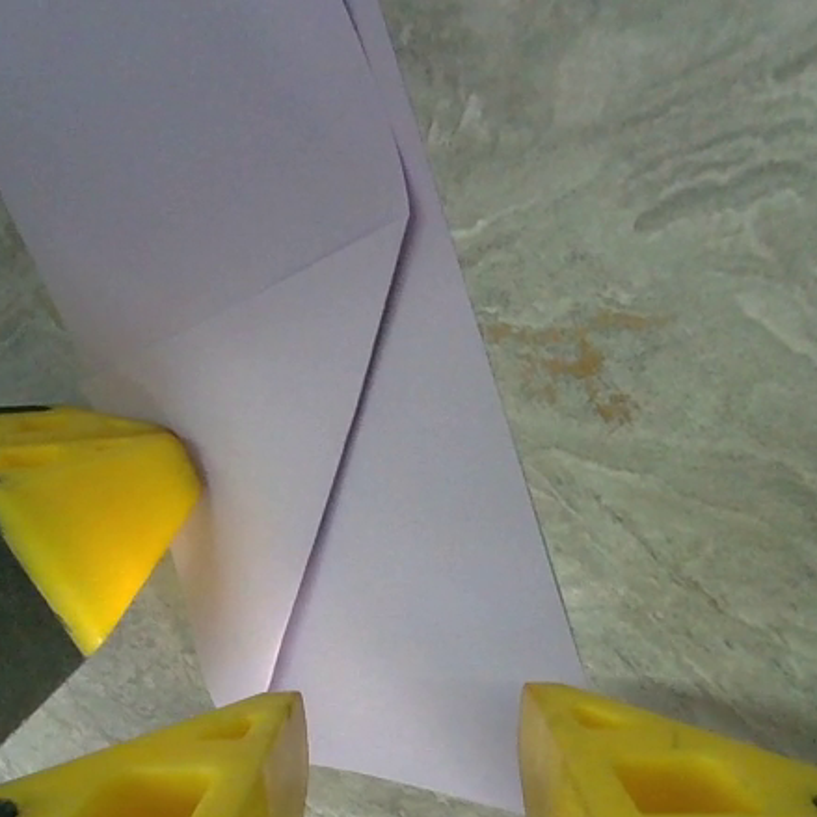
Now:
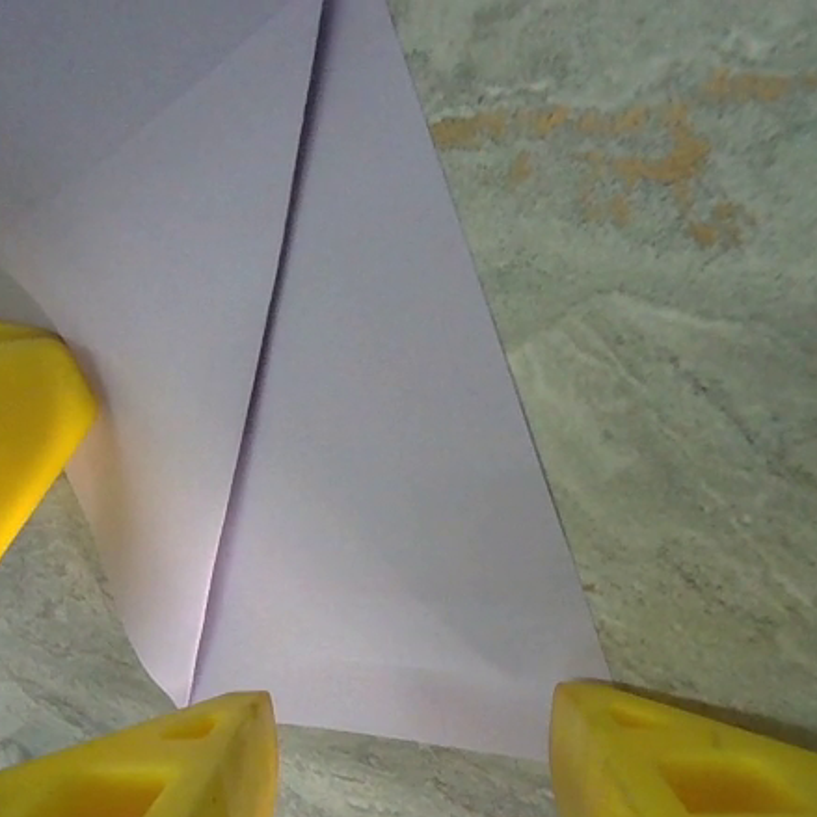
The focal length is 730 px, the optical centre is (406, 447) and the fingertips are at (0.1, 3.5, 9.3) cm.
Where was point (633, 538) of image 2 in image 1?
[583, 627]
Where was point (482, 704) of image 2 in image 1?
[486, 761]
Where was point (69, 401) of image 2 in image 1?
[180, 483]
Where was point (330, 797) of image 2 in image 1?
out of view
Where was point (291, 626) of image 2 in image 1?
[341, 687]
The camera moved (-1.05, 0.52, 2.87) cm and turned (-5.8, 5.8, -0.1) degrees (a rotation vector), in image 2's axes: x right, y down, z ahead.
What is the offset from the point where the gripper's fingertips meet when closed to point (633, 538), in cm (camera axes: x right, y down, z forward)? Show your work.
Same point in image 1: (583, 627)
Lens distortion: small
With the camera's turn undone = (583, 627) rotated by (5.8, -5.8, 0.1) degrees = (503, 548)
Shift in x = 503 - 633 = -130 px
Pixels from centre = 503 - 406 = 97 px
Depth = (focal length * move right - pixels from centre * move ahead) / shift = (730 * (-1.05) - 97 * 2.87) / (-130) = (-766.5 - 278.39) / (-130) = -1044.89 / (-130) = 8.0 cm
Right of the camera = (x - centre x) * depth / focal length = (633 - 406) * 8.0 / 730 = 2.5 cm
Down from the camera = (y - centre y) * depth / focal length = (538 - 447) * 8.0 / 730 = 1.0 cm
From the fingertips = (right, down, depth) - fingertips = (2.5, 1.0, 8.0) - (0.1, 3.5, 9.3) = (2.4, -2.5, -1.3) cm
Between the fingers? no
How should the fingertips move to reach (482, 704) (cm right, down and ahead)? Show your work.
Same point in image 1: (486, 761)
Lens distortion: small
With the camera's turn undone = (486, 761) rotated by (5.8, -5.8, 0.1) degrees = (410, 675)
Shift in x = 410 - 482 = -72 px
Pixels from centre = 410 - 406 = 4 px
Depth = (focal length * move right - pixels from centre * move ahead) / shift = (730 * (-1.05) - 4 * 2.87) / (-72) = (-766.5 - 11.48) / (-72) = -777.98 / (-72) = 10.8 cm
Right of the camera = (x - centre x) * depth / focal length = (482 - 406) * 10.8 / 730 = 1.1 cm
Down from the camera = (y - centre y) * depth / focal length = (704 - 447) * 10.8 / 730 = 3.8 cm
From the fingertips = (right, down, depth) - fingertips = (1.1, 3.8, 10.8) - (0.1, 3.5, 9.3) = (1.0, 0.3, 1.5) cm
Between the fingers? maybe
